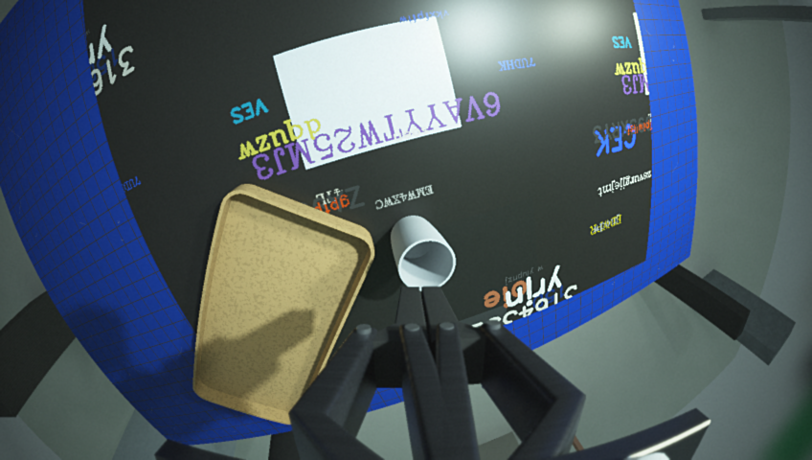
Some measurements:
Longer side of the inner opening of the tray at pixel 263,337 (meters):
0.235 m
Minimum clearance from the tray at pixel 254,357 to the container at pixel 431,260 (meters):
0.014 m
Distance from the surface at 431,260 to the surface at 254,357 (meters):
0.199 m
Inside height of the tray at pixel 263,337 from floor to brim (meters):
0.017 m
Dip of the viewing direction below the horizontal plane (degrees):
67°
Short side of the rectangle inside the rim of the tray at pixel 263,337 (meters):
0.117 m
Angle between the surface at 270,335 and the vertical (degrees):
90°
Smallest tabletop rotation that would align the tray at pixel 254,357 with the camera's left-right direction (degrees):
65°
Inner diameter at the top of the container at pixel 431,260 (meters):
0.036 m
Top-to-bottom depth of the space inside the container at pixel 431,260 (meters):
0.047 m
